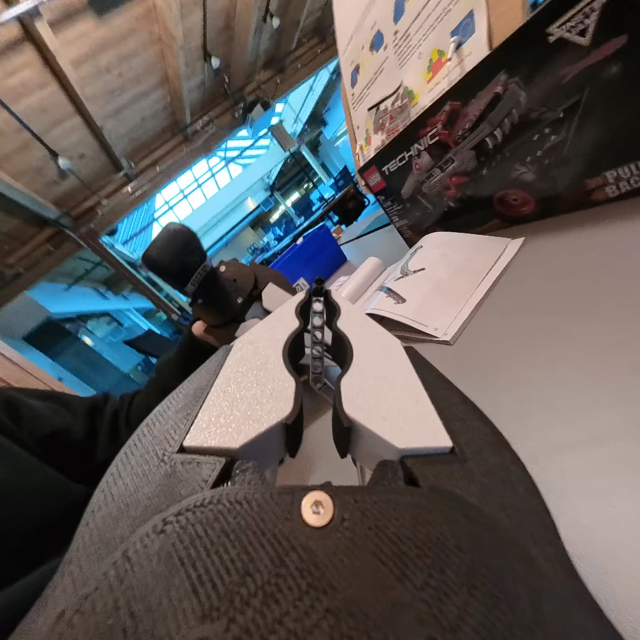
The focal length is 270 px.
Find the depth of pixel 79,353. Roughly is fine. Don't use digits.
Four hundred sixty-three centimetres.
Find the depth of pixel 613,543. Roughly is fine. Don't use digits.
Nine centimetres.
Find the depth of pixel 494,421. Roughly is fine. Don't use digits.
Fifteen centimetres.
